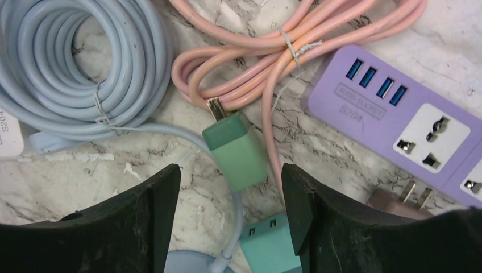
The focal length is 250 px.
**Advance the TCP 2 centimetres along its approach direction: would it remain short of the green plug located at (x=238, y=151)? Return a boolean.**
False

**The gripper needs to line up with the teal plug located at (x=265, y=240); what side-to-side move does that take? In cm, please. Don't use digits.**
Right: two centimetres

